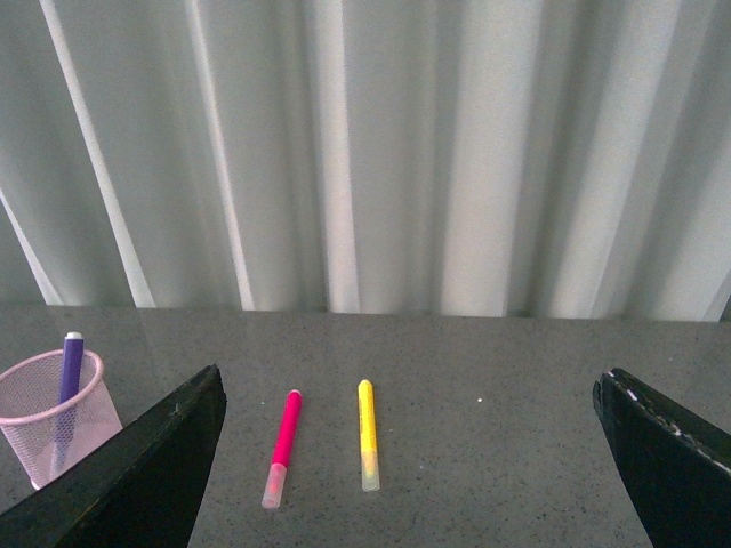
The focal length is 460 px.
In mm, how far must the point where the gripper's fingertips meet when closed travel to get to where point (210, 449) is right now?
42

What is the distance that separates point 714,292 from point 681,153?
0.194m

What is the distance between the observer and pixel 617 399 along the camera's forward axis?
0.091 meters

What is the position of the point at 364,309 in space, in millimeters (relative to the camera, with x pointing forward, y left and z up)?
(658, 2, -44)

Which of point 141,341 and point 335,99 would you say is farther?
point 141,341

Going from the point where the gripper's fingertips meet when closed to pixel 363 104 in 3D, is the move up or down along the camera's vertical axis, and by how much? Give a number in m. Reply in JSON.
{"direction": "up", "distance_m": 0.218}

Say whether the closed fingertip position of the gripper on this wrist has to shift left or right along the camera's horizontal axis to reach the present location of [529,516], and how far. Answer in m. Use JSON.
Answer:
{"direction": "right", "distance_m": 0.129}

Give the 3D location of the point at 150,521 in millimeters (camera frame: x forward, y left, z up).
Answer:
(74, 35, -39)

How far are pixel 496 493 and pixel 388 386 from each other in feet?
0.540

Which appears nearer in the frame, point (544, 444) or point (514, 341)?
point (544, 444)

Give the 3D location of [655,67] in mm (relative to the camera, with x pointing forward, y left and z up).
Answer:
(466, -299, 219)

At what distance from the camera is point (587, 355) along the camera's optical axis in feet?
1.852

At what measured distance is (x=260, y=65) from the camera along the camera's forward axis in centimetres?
52.0

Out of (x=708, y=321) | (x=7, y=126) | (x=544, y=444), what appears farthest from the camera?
(x=708, y=321)

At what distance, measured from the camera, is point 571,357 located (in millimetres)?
562

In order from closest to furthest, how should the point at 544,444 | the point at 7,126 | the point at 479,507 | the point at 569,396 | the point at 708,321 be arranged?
the point at 479,507 < the point at 544,444 < the point at 569,396 < the point at 7,126 < the point at 708,321

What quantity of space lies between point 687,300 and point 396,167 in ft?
1.443

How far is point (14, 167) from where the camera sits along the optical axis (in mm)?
576

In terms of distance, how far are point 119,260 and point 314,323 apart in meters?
0.319

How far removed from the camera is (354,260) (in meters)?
0.608

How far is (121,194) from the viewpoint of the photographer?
578mm

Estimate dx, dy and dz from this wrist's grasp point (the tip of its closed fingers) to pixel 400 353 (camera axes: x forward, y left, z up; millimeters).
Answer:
(475, -35, -71)

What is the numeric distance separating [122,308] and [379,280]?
1.270 ft

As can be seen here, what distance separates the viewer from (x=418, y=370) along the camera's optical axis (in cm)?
54.5

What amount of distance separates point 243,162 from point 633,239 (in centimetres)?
52.3

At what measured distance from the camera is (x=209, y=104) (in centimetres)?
52.2

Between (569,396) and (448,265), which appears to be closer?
(569,396)
